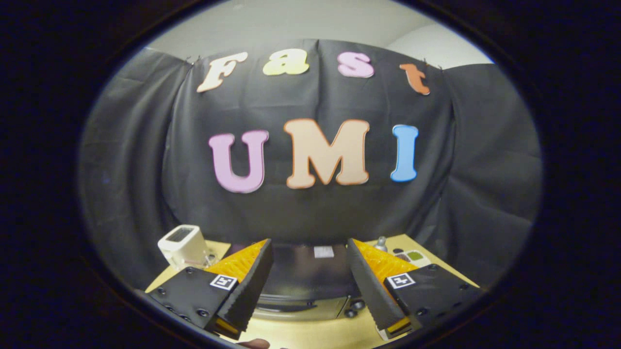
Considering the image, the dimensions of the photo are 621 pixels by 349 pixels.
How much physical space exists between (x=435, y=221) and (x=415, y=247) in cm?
36.6

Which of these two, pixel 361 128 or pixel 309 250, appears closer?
pixel 309 250

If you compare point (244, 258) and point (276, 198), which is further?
point (276, 198)

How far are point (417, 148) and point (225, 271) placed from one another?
2.881 feet

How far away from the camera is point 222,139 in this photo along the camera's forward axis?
599 millimetres

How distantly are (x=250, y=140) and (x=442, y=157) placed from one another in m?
1.025

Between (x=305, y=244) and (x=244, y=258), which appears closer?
(x=244, y=258)

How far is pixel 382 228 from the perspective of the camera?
72.8cm

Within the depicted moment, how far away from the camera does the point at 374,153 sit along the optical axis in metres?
0.653

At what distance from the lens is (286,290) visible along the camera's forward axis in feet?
0.729

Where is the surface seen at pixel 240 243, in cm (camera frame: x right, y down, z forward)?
(-36.9, 35.8, 68.0)

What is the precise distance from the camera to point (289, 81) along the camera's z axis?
1.885ft

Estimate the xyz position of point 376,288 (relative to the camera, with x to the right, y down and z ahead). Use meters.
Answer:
(0.034, 0.067, 0.062)

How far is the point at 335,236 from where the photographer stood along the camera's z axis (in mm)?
709

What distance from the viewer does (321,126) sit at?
0.614 meters

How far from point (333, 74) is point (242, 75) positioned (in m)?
0.443

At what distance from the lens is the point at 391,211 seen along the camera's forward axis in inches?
28.07
